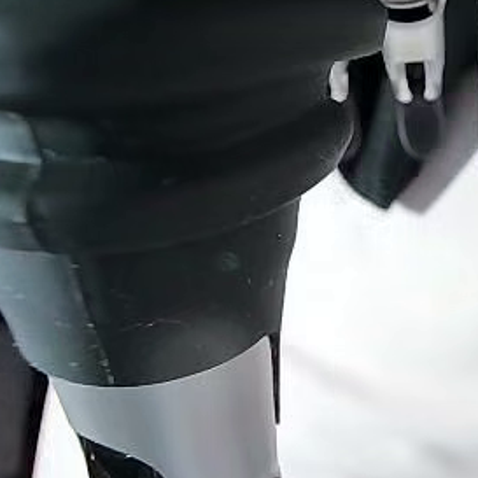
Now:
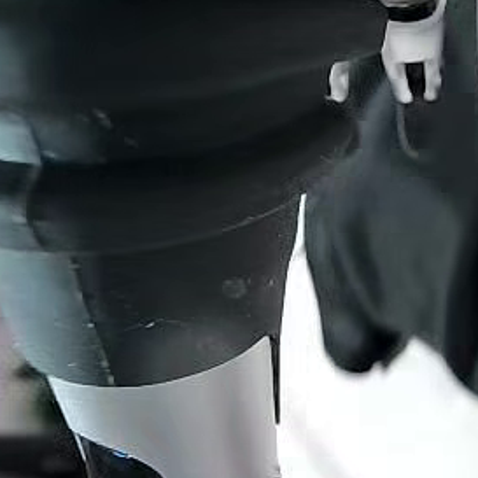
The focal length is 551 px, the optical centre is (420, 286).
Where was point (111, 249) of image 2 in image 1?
on the gripper
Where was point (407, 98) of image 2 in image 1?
on the gripper
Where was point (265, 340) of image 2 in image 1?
on the gripper
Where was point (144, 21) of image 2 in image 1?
on the gripper
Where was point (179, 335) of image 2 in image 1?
on the gripper
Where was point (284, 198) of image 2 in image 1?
on the gripper
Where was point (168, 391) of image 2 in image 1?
on the gripper
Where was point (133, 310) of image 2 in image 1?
on the gripper
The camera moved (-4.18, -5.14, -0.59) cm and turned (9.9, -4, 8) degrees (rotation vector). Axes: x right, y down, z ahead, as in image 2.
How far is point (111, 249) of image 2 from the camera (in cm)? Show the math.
Same point in image 1: it moves with the camera, so can't triangulate
Depth by eye ≈ 5.5 cm
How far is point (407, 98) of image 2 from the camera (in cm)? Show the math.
Same point in image 1: it moves with the camera, so can't triangulate
Depth by eye ≈ 15.4 cm
